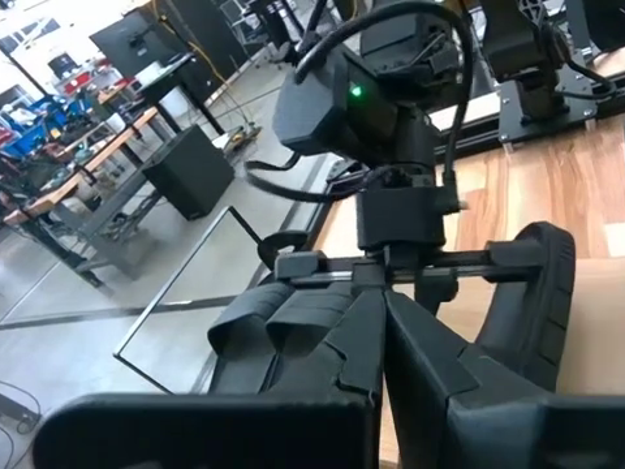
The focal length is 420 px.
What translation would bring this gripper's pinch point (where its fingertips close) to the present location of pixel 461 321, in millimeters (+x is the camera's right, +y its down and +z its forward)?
(121, 62, 279)

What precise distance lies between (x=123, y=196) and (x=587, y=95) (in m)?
3.763

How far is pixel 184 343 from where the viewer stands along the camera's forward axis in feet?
8.165

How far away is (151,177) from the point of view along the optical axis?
3.636 m

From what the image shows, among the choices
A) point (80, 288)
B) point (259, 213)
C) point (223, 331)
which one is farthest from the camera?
point (80, 288)

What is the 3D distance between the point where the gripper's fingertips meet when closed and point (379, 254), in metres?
0.168

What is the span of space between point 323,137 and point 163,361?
2499 millimetres

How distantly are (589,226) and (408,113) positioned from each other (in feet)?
0.961

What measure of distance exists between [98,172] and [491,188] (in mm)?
3829

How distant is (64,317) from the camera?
12.441 ft

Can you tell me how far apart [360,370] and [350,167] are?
2.449 feet

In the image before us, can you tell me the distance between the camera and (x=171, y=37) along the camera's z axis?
4.200 meters

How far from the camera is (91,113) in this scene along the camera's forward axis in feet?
12.413

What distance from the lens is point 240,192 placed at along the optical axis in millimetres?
3760

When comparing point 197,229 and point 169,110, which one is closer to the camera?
point 197,229

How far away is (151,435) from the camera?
35 mm

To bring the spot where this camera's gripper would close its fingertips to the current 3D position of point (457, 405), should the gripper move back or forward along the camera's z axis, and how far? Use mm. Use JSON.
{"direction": "back", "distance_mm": 54}

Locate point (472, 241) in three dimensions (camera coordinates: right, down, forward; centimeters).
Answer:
(19.9, 0.9, 50.9)

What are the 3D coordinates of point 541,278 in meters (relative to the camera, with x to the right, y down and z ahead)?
(0.144, 0.027, 0.252)

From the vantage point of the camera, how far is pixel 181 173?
11.746ft

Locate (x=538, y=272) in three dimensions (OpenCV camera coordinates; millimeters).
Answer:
(143, 24, 255)

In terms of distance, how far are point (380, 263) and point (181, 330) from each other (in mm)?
2528

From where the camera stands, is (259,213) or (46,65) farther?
(46,65)

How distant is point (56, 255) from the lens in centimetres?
376.7

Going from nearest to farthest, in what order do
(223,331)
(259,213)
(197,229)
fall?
1. (223,331)
2. (259,213)
3. (197,229)

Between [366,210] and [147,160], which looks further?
[147,160]

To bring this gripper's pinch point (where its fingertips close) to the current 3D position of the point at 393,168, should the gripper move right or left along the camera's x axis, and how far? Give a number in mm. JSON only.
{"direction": "right", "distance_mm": 34}
